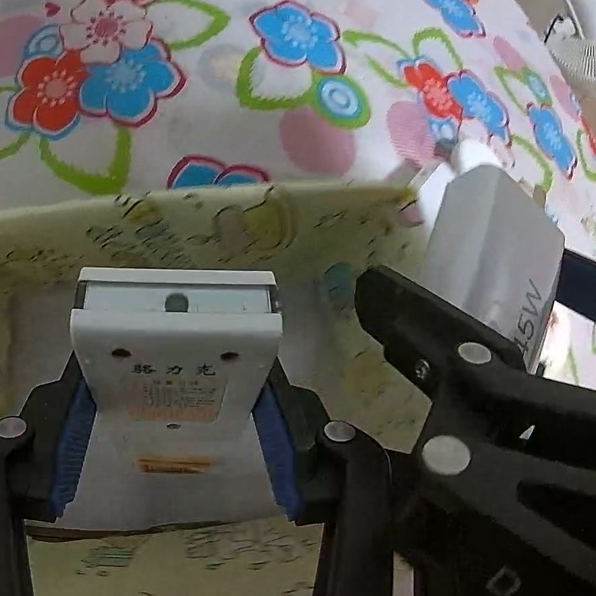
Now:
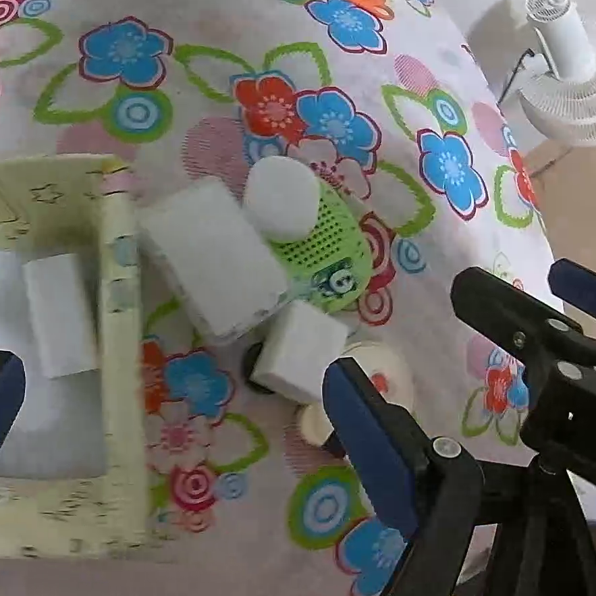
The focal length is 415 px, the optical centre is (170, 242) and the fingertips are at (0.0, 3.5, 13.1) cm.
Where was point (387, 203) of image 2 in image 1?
[525, 171]
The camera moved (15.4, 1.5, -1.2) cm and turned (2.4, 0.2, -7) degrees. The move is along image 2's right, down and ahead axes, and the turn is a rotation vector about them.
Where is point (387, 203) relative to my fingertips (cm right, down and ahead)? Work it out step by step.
Same point in image 1: (525, 171)
Lens distortion: too large to triangulate
Estimated depth ≈ 27.4 cm
Right of the camera ≈ 15.9 cm
Down from the camera ≈ -2.9 cm
From the fingertips = (right, down, depth) - fingertips = (15.9, -2.9, 27.4) - (0.0, 3.5, 13.1) = (15.9, -6.4, 14.3) cm
Would closing now pinch that exact spot? no
